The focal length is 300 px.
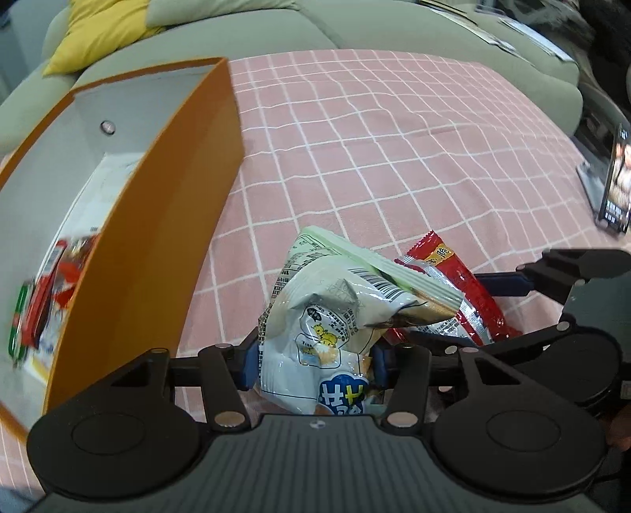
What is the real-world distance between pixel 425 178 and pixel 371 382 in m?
0.237

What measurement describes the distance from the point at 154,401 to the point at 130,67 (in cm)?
72.9

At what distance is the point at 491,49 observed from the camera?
56.8 cm

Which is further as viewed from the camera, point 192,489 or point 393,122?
point 393,122

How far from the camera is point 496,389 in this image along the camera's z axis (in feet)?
0.208

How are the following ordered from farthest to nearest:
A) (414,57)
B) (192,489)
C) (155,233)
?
(414,57)
(155,233)
(192,489)

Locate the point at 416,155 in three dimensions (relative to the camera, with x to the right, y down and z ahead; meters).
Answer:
(0.110, -0.120, 0.299)

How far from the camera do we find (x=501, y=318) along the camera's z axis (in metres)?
0.181

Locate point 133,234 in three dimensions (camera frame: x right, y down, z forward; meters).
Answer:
(-0.098, -0.016, 0.134)

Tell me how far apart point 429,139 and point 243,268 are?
0.853ft

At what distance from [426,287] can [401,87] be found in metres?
0.394

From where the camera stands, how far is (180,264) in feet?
0.635

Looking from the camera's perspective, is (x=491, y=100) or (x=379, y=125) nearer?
(x=379, y=125)

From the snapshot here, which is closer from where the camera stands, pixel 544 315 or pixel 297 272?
pixel 297 272

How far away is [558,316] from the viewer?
21.1 centimetres

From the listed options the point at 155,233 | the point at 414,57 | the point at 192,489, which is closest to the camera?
the point at 192,489

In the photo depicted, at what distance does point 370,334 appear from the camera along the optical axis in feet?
0.365

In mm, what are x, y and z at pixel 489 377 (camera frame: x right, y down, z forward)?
(55, 36, 78)

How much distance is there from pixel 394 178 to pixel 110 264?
0.256m

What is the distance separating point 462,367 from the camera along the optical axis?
8.2 cm

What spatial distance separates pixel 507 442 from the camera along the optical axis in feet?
0.145

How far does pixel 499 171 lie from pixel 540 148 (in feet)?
0.495

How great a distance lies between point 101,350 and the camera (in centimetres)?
11.2
